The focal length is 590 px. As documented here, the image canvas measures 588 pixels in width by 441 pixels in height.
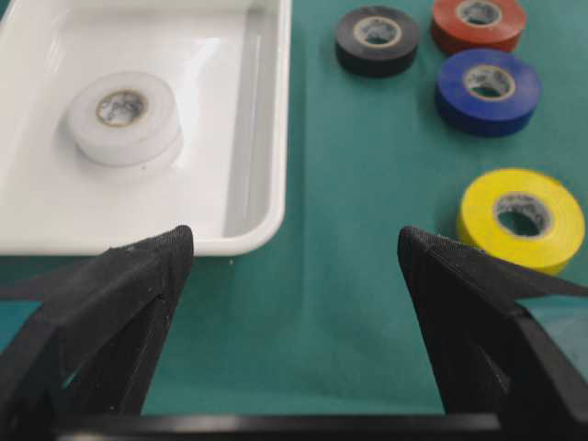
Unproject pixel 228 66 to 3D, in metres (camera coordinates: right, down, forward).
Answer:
(-0.046, -0.121, 0.473)

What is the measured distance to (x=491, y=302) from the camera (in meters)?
0.104

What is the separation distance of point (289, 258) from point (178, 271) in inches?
8.63

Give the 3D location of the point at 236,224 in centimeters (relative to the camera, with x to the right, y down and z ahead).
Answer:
(-3.2, 0.5, 38.6)

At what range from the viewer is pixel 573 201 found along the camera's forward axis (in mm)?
367

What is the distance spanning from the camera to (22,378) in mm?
88

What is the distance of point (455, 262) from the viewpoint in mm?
126

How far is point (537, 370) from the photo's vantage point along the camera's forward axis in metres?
0.090

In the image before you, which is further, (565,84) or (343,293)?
(565,84)

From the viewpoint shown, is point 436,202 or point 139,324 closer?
point 139,324

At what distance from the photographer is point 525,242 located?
0.350m

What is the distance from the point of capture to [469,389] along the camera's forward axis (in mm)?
126

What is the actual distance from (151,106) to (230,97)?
0.065m

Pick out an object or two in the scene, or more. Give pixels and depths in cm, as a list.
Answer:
- white tape roll [124,118]: 43.2 cm
- white case [267,138]: 38.8 cm

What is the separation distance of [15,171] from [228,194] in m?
0.155

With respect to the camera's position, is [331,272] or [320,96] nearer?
[331,272]

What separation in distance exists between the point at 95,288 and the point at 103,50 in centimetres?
42.3

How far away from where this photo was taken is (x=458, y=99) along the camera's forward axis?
41.9cm
